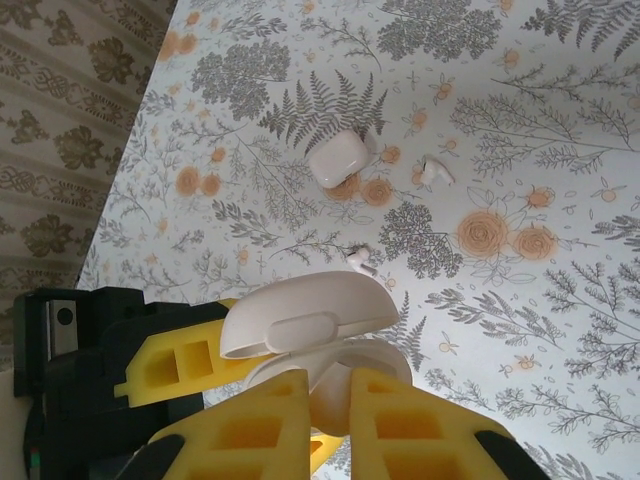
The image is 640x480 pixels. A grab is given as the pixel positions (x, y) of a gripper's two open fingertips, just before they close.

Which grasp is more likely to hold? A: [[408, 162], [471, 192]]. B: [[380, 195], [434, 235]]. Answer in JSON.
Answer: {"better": "A", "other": "misses"}

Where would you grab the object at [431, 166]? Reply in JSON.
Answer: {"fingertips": [[420, 158], [458, 195]]}

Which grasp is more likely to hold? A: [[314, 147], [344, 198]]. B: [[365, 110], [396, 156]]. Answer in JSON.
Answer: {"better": "A", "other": "misses"}

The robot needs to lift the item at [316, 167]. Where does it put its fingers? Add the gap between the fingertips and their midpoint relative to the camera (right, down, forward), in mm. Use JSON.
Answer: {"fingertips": [[310, 178], [372, 139]], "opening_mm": 77, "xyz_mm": [18, -83, 406]}

